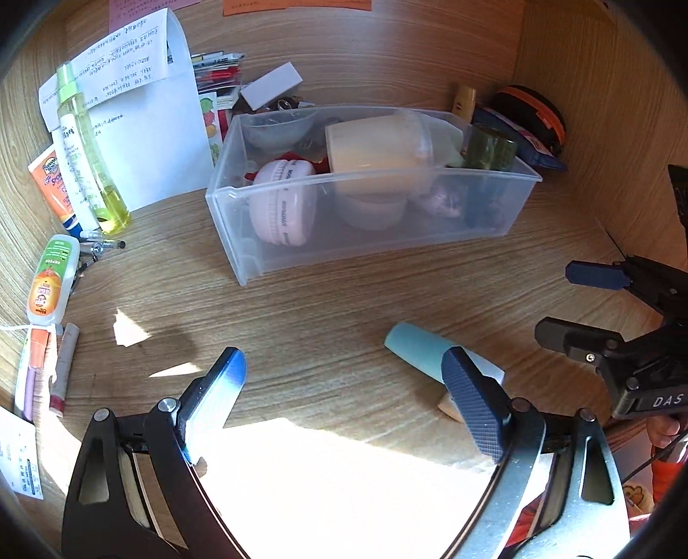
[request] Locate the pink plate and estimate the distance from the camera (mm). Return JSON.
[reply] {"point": null, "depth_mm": null}
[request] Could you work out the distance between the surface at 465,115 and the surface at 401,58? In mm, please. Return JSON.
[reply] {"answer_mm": 146}
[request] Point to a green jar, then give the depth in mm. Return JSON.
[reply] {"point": [490, 148], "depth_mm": 158}
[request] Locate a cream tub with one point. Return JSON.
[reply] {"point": [374, 146]}
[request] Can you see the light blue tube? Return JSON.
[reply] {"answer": true}
